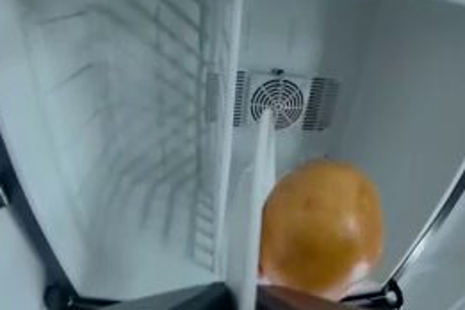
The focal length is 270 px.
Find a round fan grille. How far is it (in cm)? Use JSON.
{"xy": [280, 95], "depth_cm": 38.7}
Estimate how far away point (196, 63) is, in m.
0.358
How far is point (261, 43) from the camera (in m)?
0.352
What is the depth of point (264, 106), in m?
0.394
